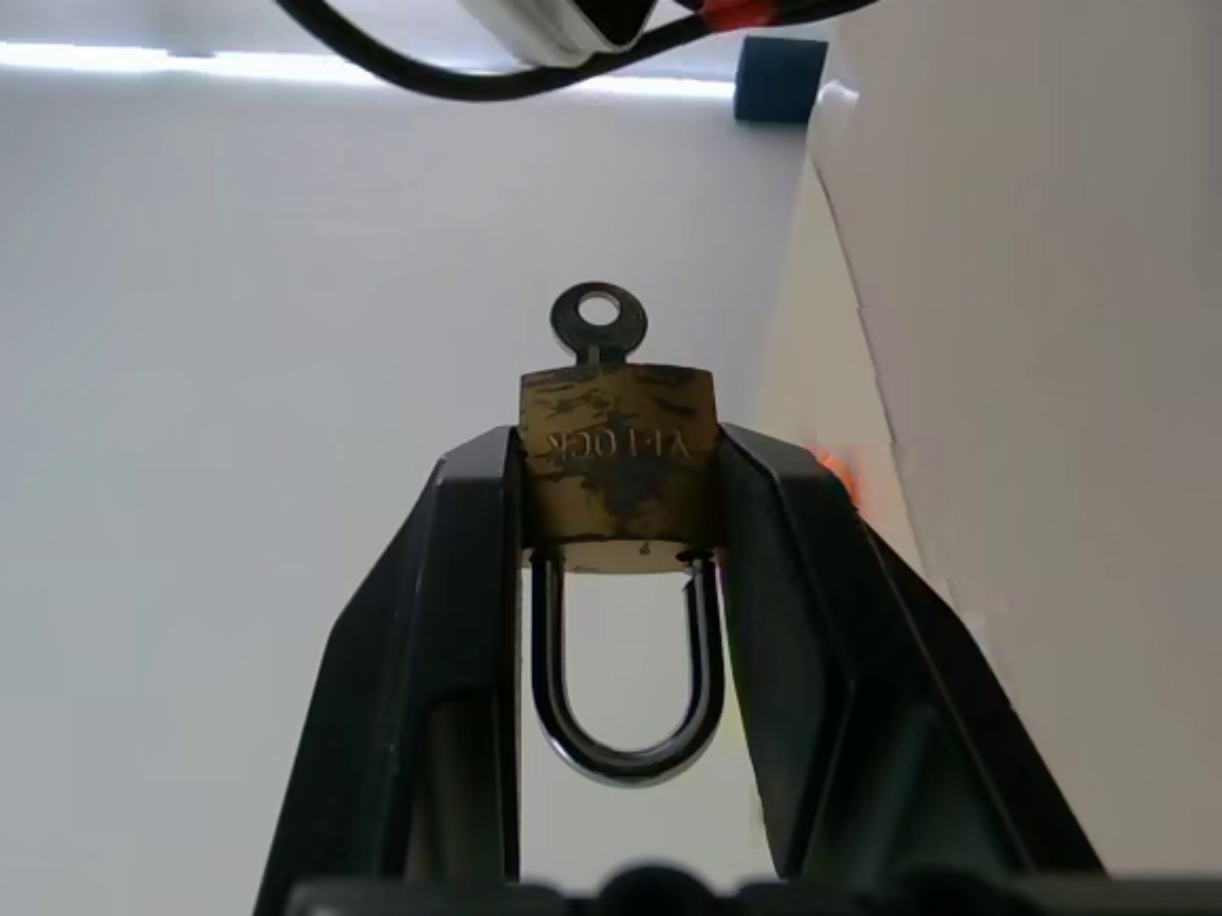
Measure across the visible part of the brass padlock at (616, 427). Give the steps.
True span ≈ 2.3 cm
Opposite edges: (520, 430), (716, 425)
Span in pixels = √((716 − 520)² + (430 − 425)²) = 196 px
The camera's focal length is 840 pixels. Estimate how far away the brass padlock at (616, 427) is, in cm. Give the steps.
Distance = focal length × true span ÷ span in pixels = 840 × 2.3 ÷ 196 = 9.9 cm
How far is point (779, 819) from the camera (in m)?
0.072
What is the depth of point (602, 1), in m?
0.139
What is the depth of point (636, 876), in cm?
4.9
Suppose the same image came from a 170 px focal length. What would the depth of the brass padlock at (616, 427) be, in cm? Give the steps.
Distance = focal length × true span ÷ span in pixels = 170 × 2.3 ÷ 196 = 2.0 cm
